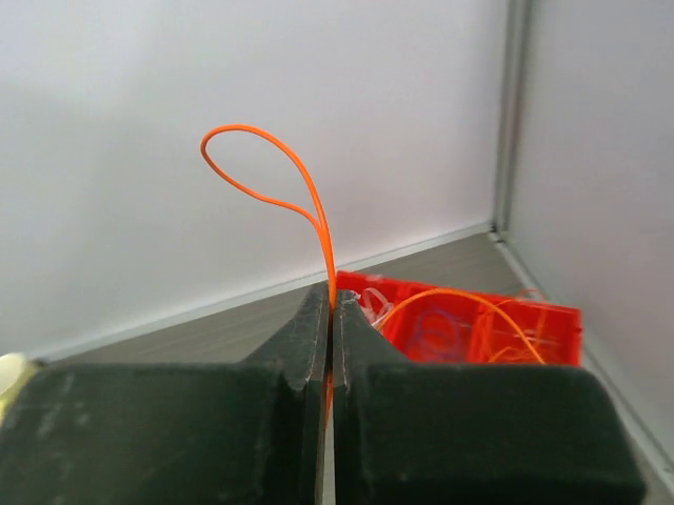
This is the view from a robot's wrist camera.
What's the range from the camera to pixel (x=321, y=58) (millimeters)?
around 548 millimeters

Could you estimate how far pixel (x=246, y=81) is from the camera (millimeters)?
around 550 millimeters

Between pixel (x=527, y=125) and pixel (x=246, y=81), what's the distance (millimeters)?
around 423 millimeters

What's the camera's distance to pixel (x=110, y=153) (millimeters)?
around 578 millimeters

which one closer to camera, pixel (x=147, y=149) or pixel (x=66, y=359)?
pixel (x=147, y=149)

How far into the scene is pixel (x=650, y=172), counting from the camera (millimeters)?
around 427 millimeters

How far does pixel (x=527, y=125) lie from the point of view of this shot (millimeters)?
around 633 millimeters

